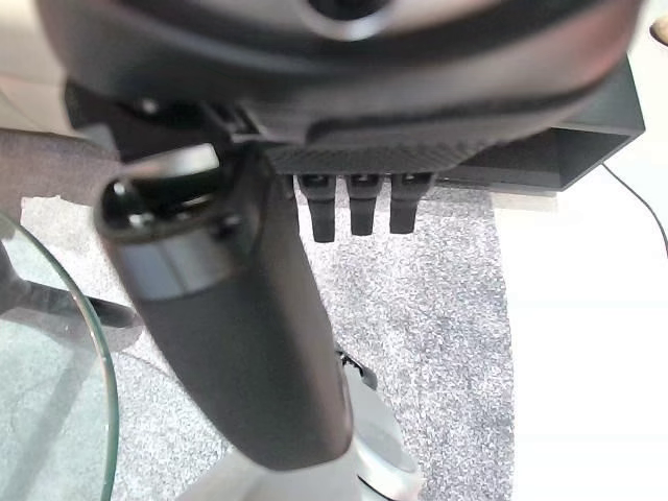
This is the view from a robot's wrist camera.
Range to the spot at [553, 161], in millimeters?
That's 665 mm.

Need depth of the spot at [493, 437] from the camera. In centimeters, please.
Approximately 53.2 cm.

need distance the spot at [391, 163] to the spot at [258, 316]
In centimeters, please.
Approximately 5.0 cm.

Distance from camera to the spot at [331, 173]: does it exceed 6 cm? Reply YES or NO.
YES

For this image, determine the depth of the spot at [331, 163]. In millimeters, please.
Estimated at 78 mm.

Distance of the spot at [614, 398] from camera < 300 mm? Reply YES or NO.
NO

